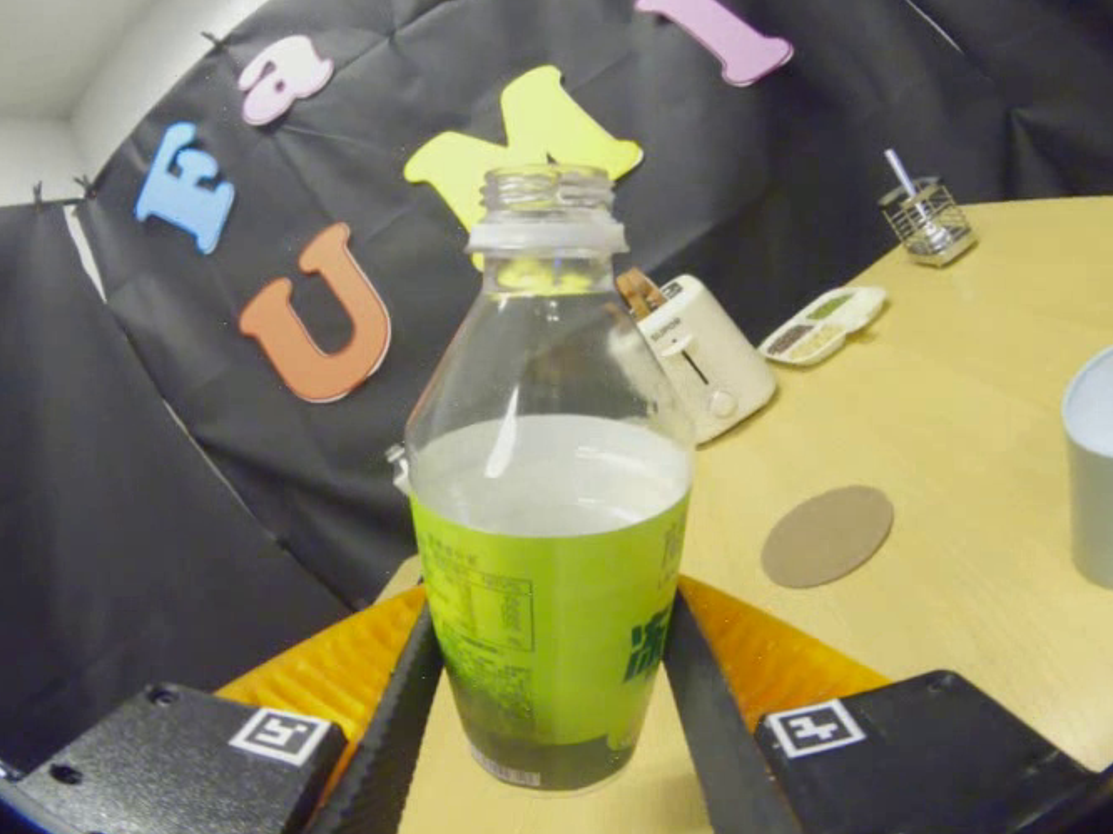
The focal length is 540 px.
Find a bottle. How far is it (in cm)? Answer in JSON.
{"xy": [550, 452], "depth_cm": 9.8}
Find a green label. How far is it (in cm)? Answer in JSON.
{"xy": [550, 605], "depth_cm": 9.7}
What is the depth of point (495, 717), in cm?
11.0
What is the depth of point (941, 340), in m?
0.41
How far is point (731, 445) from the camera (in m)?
0.55
